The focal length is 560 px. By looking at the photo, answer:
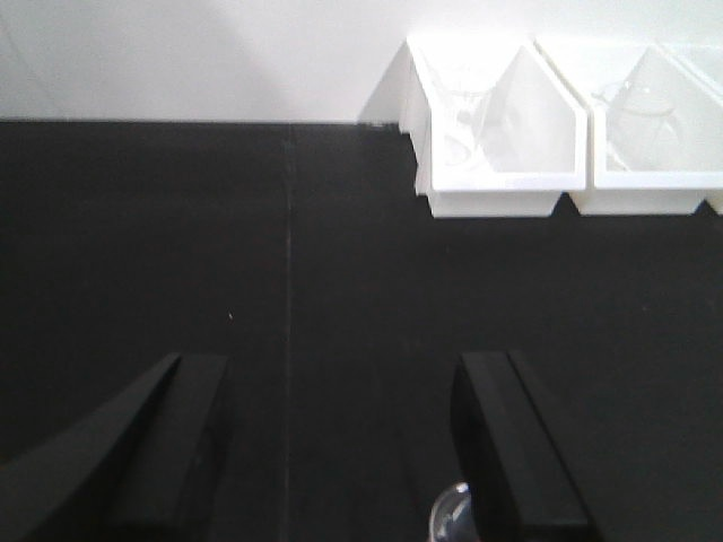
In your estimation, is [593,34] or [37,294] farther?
[593,34]

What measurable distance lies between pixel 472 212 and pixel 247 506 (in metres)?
0.358

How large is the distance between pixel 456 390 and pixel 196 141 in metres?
0.616

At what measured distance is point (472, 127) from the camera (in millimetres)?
687

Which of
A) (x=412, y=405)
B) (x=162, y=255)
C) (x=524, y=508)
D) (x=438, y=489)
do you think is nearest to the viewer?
(x=524, y=508)

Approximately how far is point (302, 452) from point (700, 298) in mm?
390

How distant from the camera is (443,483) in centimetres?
37.4

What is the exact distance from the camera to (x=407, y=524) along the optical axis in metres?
0.352

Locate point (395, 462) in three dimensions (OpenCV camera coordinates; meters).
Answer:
(0.032, 0.148, 0.383)

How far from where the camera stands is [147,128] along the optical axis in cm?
69.1

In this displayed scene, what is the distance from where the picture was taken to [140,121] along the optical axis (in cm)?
70.2

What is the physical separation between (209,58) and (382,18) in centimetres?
20.7

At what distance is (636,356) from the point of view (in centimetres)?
46.5

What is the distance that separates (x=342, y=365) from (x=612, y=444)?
0.203 m

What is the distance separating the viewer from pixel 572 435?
0.287 ft

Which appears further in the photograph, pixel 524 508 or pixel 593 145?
pixel 593 145

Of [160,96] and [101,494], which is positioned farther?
[160,96]

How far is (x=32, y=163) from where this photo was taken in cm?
62.4

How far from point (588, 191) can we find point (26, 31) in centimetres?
63.2

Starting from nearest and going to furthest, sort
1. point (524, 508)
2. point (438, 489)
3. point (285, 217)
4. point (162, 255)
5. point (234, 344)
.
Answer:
1. point (524, 508)
2. point (438, 489)
3. point (234, 344)
4. point (162, 255)
5. point (285, 217)

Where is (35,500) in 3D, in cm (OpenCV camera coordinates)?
(-3.6, 3.0, 6.5)

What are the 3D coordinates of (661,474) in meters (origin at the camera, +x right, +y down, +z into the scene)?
(0.216, 0.158, 0.389)

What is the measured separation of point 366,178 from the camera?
63.1 cm
